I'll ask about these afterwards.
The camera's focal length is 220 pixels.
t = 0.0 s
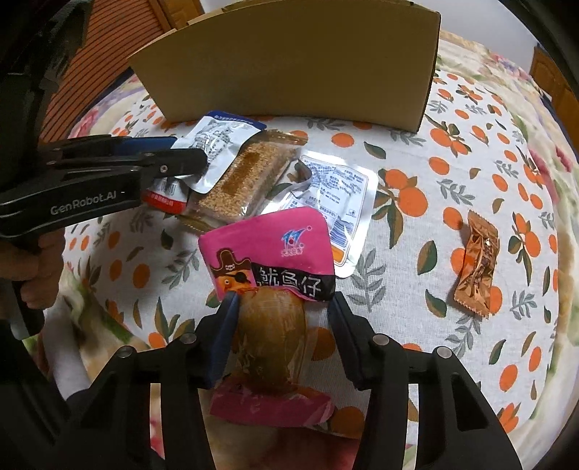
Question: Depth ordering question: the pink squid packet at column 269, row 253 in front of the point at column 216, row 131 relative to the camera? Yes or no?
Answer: yes

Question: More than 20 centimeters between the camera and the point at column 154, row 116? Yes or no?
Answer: yes

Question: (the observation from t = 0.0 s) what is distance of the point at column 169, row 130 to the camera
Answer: 24.7 centimeters

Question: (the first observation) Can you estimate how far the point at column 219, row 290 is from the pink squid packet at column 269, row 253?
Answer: 3.8 centimeters

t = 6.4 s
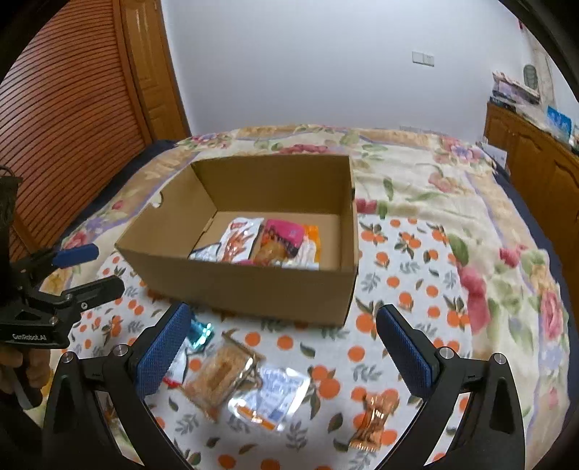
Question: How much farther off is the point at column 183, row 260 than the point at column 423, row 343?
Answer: 14.1 centimeters

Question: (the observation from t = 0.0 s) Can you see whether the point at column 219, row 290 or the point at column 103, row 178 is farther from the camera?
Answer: the point at column 219, row 290

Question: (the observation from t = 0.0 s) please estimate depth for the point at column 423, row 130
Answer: 17.0 centimeters

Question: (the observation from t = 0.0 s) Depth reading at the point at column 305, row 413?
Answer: 7.6 centimeters

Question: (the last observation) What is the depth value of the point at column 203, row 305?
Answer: 30.6 centimeters

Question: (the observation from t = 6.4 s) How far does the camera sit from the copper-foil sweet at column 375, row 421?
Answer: 16.6 centimeters

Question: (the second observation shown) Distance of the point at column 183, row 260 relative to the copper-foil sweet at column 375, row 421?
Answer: 27.2 centimeters

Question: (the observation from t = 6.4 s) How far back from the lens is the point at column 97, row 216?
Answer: 48.5 centimeters

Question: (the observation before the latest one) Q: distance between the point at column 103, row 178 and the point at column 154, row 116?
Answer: 31.5 centimeters

